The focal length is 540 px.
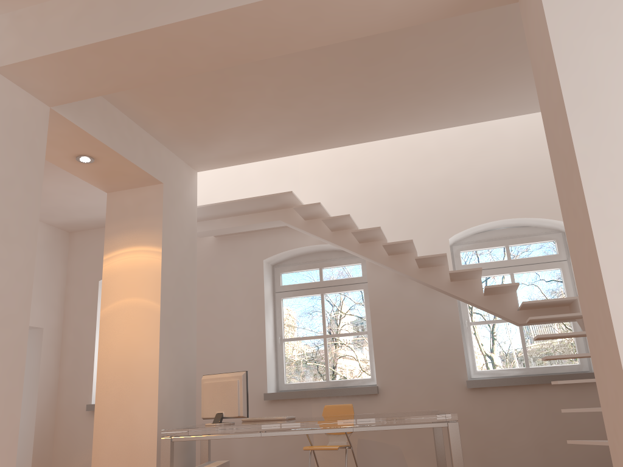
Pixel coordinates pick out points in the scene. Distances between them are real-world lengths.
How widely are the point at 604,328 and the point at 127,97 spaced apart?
387 cm

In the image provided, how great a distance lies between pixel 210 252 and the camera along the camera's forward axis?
23.2 feet

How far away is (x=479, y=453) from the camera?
5.58 meters

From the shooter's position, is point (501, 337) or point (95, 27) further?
point (501, 337)

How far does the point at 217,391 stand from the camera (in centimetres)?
461

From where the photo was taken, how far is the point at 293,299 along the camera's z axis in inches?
346

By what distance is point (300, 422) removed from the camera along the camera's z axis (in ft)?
13.3

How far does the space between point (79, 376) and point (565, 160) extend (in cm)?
666

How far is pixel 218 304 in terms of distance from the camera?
22.4ft

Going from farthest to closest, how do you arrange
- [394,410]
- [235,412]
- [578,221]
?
[394,410] → [235,412] → [578,221]

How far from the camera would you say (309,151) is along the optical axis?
5.65 metres

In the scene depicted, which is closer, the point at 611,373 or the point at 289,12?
the point at 611,373

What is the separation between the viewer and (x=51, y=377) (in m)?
7.07

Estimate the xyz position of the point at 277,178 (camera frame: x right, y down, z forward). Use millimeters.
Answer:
(-452, -724, 7094)

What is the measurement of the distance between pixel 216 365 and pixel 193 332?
1.36 m

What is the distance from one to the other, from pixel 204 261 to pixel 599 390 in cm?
538

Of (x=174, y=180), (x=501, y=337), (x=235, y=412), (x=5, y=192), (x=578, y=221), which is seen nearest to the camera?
(x=578, y=221)

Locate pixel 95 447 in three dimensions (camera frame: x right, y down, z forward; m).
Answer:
(-1.88, 1.86, 4.69)

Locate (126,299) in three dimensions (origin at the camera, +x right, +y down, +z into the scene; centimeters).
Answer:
(-171, 61, 500)

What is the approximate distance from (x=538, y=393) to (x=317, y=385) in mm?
2487

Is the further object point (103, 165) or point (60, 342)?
point (60, 342)

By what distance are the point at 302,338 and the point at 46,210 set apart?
11.9 ft

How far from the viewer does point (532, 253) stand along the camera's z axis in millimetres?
7976
